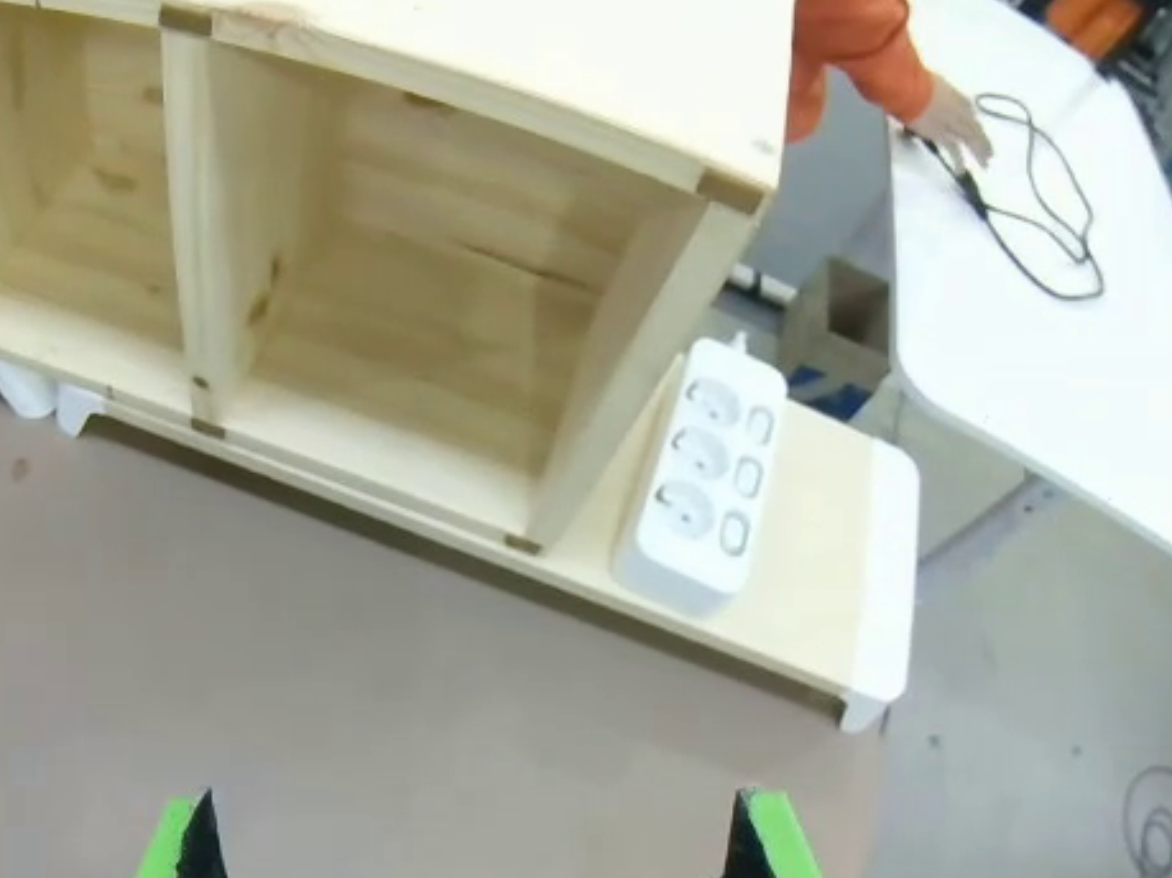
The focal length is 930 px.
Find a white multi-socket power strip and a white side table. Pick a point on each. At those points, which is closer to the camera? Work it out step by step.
White multi-socket power strip: pixel (713, 473), depth ≈ 52.9 cm
White side table: pixel (1094, 414), depth ≈ 80.1 cm
Depths: 52.9 < 80.1
Answer: white multi-socket power strip
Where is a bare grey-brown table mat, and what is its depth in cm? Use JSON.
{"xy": [277, 685], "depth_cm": 51.8}
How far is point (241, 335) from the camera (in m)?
0.474
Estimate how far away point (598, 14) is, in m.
0.293
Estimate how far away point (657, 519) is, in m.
0.504
